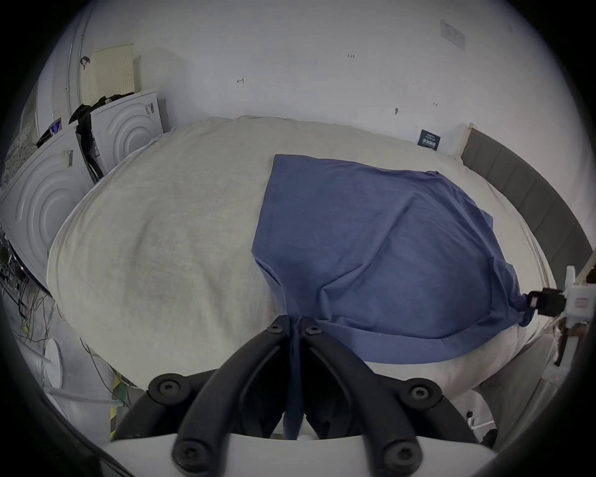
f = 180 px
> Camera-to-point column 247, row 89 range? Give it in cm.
79.6 cm.
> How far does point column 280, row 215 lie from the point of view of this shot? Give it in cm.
27.1 cm.
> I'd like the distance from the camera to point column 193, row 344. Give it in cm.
14.0 cm.
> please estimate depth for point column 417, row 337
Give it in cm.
15.4 cm.
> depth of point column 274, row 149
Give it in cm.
46.3 cm.
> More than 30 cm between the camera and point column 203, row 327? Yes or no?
No.
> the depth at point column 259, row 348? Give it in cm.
6.9 cm.
